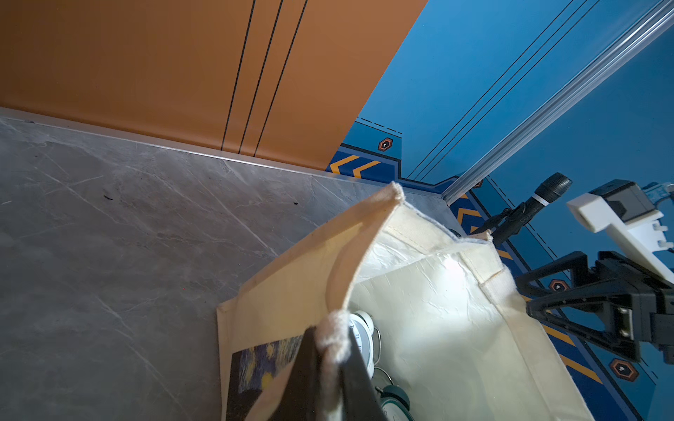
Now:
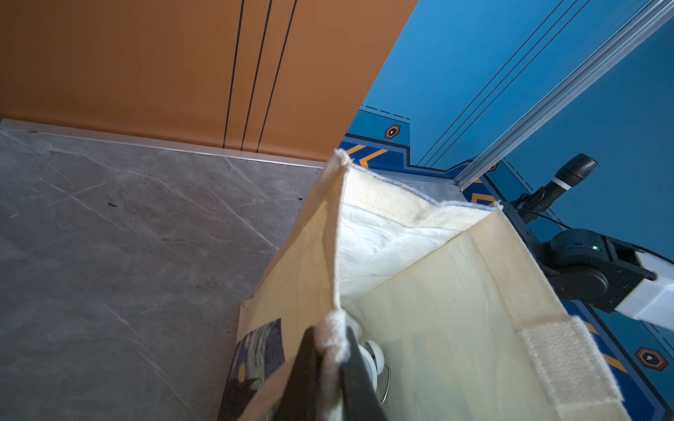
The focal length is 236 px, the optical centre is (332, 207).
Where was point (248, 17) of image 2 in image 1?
[255, 27]
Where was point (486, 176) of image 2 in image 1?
[471, 192]
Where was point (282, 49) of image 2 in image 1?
[285, 60]
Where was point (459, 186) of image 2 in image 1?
[446, 200]
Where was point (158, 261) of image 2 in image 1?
[152, 256]
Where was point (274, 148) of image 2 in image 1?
[271, 153]
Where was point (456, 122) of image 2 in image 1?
[444, 139]
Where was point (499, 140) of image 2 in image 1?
[483, 159]
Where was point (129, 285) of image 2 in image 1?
[122, 278]
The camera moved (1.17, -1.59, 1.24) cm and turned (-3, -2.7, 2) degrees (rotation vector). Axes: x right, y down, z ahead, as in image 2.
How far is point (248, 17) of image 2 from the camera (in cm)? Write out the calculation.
In image 1: (255, 27)
Lens distortion: small, but non-square pixels can throw off triangulation
Depth by eye ≈ 35.6 cm
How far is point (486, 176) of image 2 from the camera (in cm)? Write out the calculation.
In image 1: (471, 192)
Lens distortion: small
With the camera's turn undone = (471, 192) rotated by (3, 2.7, -2) degrees = (486, 174)
Disparity in y = 174 − 176 = -2 px, too small to triangulate
Depth by eye ≈ 96.9 cm
